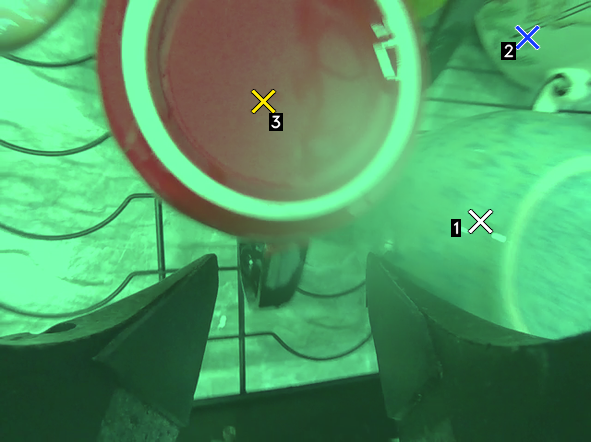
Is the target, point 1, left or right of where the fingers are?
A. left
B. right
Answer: B
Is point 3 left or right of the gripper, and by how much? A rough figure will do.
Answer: 4 mm left.
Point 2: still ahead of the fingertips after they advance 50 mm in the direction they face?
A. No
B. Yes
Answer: B
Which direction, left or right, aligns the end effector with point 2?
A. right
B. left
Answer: A
